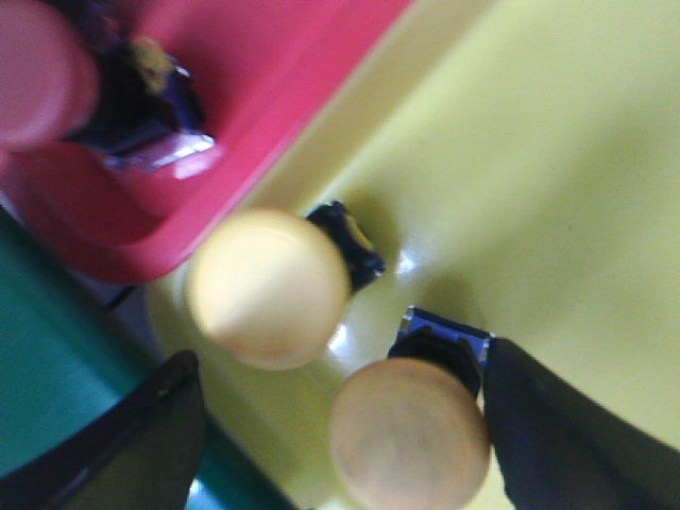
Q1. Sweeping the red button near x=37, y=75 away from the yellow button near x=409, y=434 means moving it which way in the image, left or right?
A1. Left.

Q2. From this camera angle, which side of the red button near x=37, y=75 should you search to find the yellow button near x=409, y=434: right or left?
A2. Right.

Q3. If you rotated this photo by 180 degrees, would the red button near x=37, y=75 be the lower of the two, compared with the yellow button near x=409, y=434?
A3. Yes.

